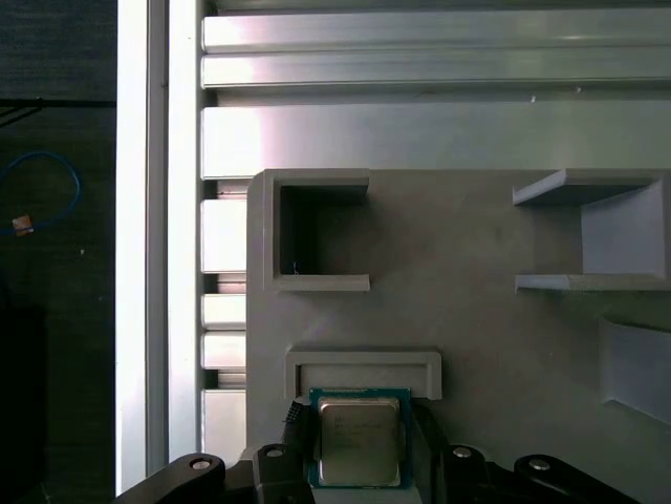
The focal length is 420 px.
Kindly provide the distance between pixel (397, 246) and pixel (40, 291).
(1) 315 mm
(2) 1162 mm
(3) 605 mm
(2)
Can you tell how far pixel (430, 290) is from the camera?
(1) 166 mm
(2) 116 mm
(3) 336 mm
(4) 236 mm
(1)
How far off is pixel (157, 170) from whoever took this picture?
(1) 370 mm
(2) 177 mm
(2)
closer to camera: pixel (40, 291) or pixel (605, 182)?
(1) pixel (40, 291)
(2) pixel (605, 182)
(2)
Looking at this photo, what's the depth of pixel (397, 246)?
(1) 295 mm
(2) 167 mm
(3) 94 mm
(2)
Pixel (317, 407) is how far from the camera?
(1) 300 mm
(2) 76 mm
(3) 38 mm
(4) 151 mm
(4)
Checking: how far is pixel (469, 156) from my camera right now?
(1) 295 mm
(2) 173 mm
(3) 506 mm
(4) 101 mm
(2)
